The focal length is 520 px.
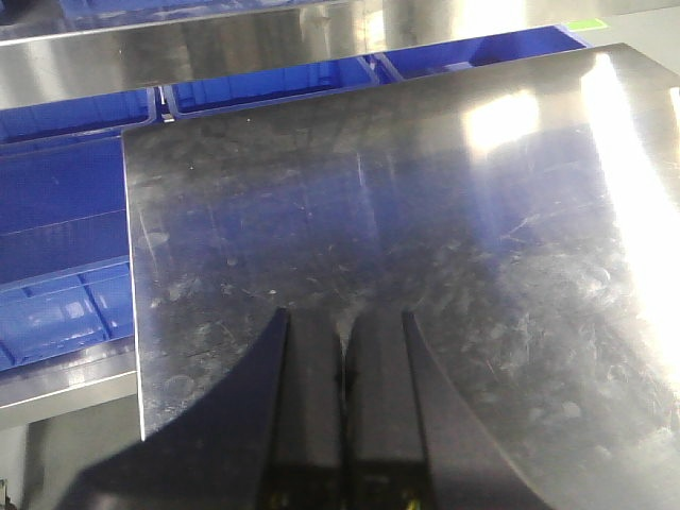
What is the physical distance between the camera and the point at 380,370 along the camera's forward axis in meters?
0.09

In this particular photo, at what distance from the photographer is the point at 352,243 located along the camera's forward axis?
40.7 centimetres

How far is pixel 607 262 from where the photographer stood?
15.48 inches

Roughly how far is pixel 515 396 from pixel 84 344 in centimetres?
72.3

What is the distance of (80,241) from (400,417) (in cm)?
89.1

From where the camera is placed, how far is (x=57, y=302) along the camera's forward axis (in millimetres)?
768

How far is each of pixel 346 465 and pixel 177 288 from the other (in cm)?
31.3

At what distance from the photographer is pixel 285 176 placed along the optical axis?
0.47 metres

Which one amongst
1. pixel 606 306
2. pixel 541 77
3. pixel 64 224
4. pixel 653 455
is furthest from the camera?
pixel 64 224

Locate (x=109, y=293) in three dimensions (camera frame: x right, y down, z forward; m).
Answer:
(-0.323, 0.094, 0.783)

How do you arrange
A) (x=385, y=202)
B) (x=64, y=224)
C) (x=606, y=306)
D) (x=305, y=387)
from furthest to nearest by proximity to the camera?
(x=64, y=224) → (x=385, y=202) → (x=606, y=306) → (x=305, y=387)

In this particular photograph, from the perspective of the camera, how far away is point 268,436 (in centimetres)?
7.2

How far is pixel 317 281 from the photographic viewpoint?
380mm

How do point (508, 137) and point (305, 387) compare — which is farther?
point (508, 137)

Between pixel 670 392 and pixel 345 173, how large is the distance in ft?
0.94

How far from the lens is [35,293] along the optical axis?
75.2 centimetres

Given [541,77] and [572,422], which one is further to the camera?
[541,77]

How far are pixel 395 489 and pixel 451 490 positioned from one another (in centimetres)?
1.1

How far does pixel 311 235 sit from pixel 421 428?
1.115 feet

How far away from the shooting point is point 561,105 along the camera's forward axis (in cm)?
54.9

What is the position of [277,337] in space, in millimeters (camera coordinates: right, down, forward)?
(-10, 21, 101)

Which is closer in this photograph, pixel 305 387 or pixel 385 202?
pixel 305 387

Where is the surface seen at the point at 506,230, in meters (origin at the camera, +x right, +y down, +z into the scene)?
(0.141, 0.000, 0.416)
